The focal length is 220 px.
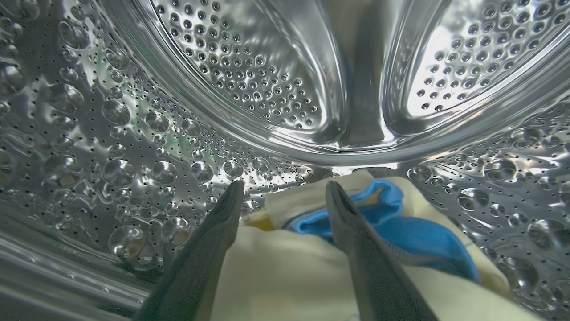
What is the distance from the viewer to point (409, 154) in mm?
255

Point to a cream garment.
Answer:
(289, 268)
